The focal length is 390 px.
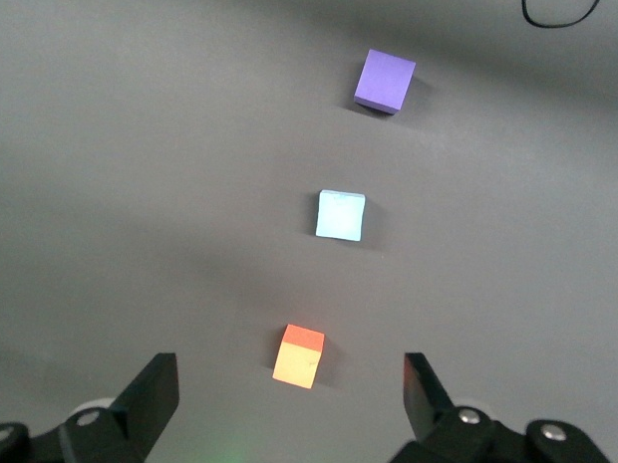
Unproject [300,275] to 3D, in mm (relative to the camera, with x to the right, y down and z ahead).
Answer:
(-13, 68, 602)

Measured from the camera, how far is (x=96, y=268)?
63.5 centimetres

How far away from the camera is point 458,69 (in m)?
0.528

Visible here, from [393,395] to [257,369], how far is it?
22.4 cm

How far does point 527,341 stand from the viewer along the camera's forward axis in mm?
583

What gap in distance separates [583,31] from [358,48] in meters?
0.296

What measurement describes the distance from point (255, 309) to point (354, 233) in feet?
0.684

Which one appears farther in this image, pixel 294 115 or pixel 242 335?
pixel 242 335

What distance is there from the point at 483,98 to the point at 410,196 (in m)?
0.167

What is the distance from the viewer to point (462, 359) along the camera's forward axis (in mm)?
598

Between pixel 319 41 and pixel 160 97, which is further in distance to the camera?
pixel 160 97

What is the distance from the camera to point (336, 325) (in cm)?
61.0

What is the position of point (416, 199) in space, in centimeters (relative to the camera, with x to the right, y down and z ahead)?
(15.7, -4.7, 56.5)

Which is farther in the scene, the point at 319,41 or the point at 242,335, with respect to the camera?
the point at 242,335

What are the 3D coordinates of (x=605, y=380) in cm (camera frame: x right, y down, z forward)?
(45.0, 22.7, 58.1)

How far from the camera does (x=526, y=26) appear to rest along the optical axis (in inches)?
20.10

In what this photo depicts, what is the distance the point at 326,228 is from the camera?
54.3cm

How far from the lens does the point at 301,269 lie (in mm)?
601

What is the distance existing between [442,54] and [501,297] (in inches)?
14.26

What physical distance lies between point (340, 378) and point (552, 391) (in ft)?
1.076

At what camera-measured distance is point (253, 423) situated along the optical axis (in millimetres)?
656
